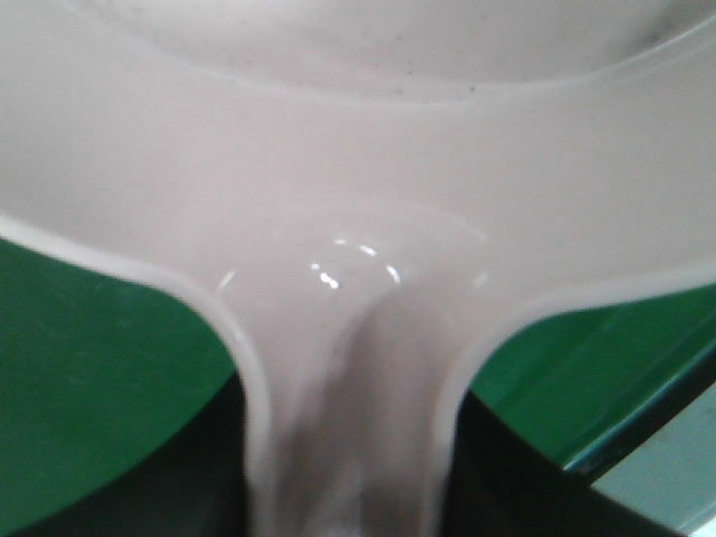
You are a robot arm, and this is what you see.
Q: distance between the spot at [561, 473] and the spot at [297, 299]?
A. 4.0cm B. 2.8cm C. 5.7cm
C.
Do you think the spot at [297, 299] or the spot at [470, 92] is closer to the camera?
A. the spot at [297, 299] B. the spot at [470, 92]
A.
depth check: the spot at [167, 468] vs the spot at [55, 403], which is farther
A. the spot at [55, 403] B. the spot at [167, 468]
A.
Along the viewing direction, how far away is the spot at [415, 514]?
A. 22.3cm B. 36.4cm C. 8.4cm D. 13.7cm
C.
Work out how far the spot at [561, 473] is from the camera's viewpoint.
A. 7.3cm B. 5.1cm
A.
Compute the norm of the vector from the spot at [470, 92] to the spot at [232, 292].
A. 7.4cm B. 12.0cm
A.
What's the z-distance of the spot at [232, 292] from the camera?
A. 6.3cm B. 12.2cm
B.
